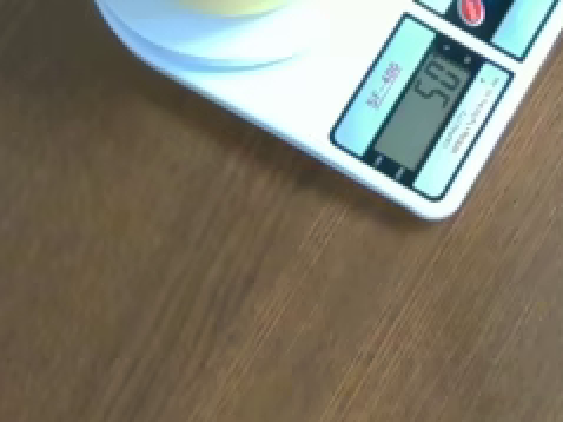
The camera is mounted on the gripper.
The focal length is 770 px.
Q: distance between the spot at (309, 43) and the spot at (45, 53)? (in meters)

0.140 m

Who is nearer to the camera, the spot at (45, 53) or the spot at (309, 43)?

the spot at (309, 43)

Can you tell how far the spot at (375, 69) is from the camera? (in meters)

0.334 m

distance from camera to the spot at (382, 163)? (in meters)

0.324 m

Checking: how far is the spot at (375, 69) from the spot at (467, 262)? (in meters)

0.093 m

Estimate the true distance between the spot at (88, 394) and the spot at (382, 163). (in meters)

0.163 m

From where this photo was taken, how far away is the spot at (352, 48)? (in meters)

0.336 m

